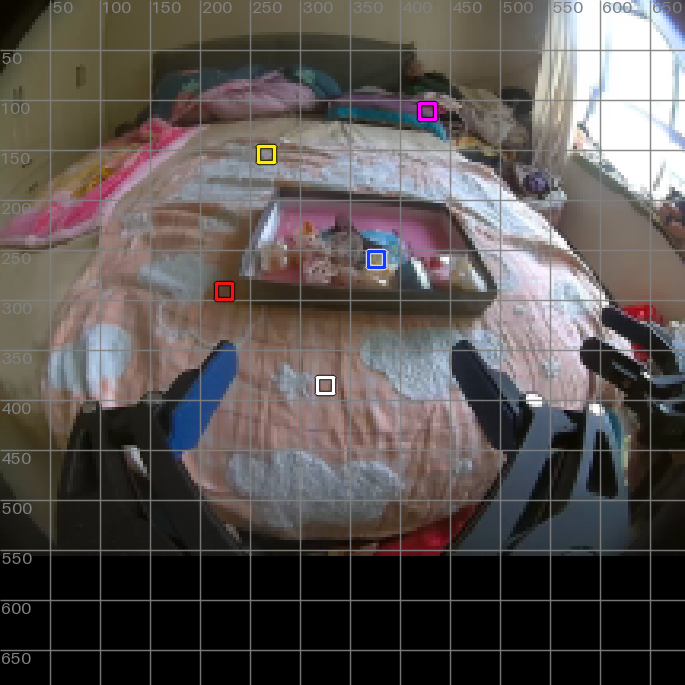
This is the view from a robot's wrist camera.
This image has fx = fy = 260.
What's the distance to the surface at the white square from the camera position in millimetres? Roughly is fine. 227 mm.
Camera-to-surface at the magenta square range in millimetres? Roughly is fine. 1149 mm.
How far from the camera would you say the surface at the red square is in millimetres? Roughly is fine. 287 mm.
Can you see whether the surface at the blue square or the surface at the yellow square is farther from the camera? The surface at the yellow square.
